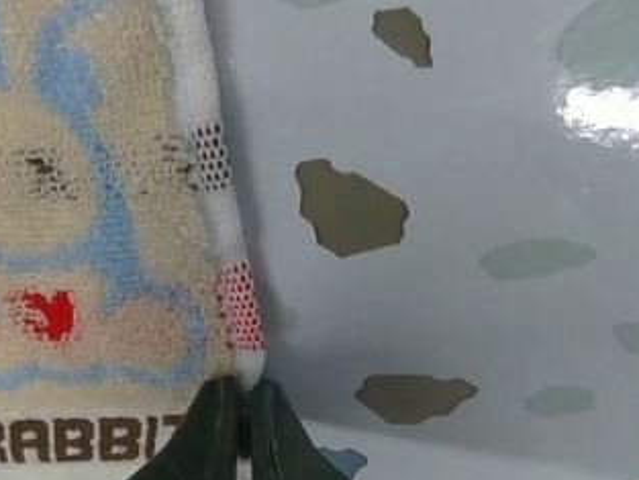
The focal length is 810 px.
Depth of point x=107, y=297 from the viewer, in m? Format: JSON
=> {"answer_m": 0.136}
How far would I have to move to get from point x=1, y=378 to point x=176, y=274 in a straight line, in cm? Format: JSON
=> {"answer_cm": 4.4}
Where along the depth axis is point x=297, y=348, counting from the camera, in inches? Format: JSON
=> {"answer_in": 5.7}
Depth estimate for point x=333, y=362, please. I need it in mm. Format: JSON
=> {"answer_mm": 145}
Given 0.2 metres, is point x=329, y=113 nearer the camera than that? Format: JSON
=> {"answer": true}
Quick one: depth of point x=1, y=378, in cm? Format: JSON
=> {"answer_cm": 14.7}
